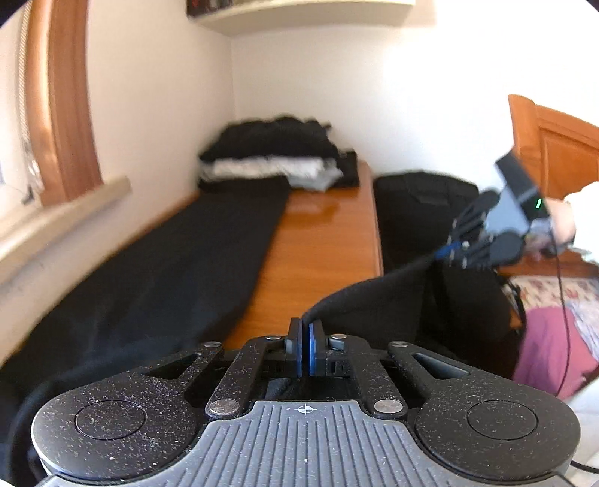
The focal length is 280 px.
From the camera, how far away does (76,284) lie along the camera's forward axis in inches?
11.63

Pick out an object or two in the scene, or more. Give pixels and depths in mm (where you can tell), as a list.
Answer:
- long black cloth [169, 269]: 327 mm
- black bag [422, 195]: 762 mm
- black garment [393, 299]
- wooden table [318, 240]: 398 mm

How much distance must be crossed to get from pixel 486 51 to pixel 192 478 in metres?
1.053

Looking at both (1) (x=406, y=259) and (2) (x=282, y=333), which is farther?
(1) (x=406, y=259)

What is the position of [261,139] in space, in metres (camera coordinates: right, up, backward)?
(-0.108, 0.270, -0.609)

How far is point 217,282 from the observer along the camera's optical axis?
11.99 inches

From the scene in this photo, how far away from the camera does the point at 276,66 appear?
71.6cm

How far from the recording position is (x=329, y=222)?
0.449m

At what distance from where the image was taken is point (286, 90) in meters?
0.754

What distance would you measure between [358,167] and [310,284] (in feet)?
1.816

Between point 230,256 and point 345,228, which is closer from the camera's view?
point 230,256

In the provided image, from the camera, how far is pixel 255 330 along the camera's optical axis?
0.821 feet

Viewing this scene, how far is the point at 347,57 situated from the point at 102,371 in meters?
0.900

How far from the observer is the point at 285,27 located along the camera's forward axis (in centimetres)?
62.7

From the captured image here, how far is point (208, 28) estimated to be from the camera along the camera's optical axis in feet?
1.755

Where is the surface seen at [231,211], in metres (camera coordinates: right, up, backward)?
(-0.140, 0.081, -0.497)

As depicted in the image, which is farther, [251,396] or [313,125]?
[313,125]

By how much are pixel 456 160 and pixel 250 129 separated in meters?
0.641
